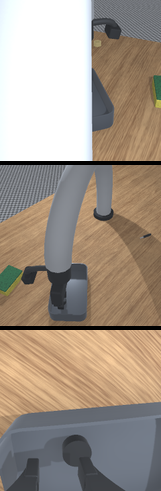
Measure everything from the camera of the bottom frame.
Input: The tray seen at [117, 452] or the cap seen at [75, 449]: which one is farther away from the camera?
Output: The tray
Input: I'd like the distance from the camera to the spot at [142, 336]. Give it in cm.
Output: 14.8 centimetres
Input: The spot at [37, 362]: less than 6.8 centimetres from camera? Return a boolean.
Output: False
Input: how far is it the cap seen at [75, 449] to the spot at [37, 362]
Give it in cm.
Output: 8.1 centimetres
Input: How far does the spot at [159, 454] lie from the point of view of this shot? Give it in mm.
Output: 175 millimetres
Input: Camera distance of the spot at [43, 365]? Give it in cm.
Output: 14.0 centimetres
